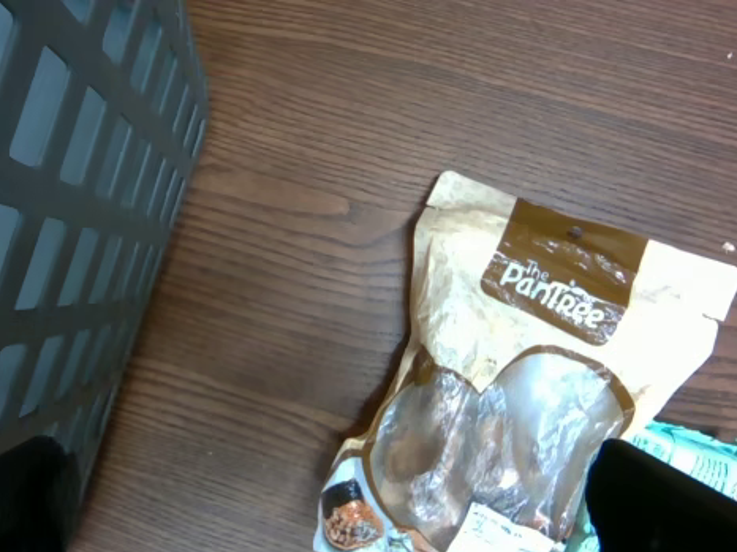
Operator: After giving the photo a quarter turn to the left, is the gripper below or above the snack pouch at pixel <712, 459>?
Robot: below
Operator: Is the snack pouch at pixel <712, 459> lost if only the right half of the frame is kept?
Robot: no
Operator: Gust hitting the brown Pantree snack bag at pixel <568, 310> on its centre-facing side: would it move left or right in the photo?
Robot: right
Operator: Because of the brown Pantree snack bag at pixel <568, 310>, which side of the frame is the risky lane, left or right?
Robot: right
